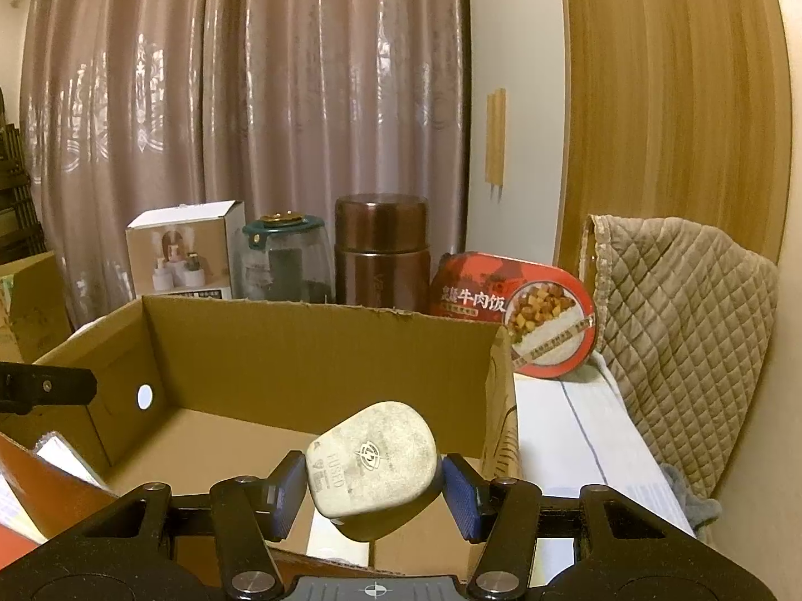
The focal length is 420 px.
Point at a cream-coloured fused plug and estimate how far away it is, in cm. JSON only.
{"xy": [374, 470], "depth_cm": 12.8}
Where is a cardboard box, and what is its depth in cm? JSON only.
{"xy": [244, 380], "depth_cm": 36.6}
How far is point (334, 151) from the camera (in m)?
1.208
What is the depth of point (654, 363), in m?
0.505
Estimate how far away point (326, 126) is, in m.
1.167
